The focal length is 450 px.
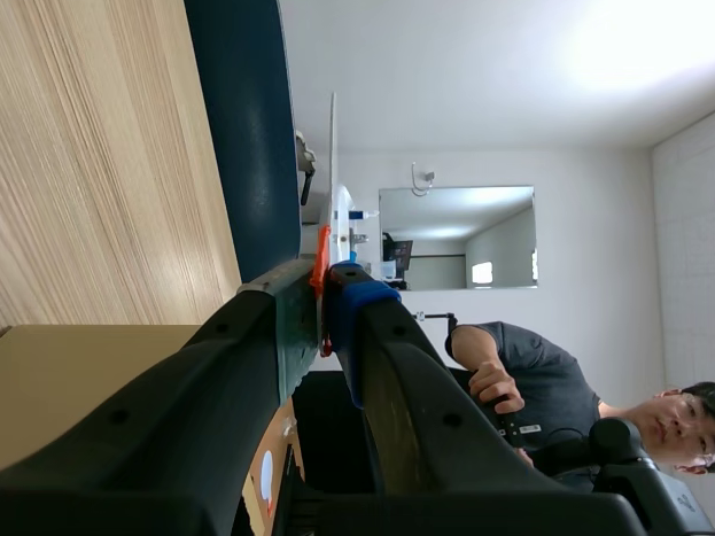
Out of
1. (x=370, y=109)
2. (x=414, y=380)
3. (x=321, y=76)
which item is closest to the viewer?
(x=414, y=380)

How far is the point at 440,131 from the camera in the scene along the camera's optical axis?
2453 mm

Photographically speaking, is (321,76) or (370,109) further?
(370,109)

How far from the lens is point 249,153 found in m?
0.561

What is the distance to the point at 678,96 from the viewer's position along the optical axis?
198.7cm

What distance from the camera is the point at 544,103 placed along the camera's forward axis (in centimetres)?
210.1

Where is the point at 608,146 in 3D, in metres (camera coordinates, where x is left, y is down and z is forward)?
(-1.483, -0.718, 2.592)

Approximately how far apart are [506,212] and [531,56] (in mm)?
1237

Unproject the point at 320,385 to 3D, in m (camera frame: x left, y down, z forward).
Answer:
(0.086, 0.275, 1.060)

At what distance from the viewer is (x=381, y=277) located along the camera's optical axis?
8.866ft

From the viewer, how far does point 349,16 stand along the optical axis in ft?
4.883

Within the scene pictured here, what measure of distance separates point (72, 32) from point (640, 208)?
2.968 meters

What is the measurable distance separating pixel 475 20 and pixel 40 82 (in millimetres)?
1548

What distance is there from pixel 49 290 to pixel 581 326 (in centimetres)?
278.9

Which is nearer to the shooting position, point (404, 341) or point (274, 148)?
point (404, 341)

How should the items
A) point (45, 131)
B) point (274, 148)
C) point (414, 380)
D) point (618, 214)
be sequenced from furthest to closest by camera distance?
point (618, 214) → point (274, 148) → point (45, 131) → point (414, 380)

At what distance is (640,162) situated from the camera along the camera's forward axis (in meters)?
2.605

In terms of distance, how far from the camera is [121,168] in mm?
326

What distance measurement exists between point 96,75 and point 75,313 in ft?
0.523

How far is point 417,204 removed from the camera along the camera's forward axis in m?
2.813

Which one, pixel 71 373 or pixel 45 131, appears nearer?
pixel 71 373

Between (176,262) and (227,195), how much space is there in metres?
0.169

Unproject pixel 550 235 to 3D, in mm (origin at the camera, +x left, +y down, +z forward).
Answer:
(-1150, -192, 2646)
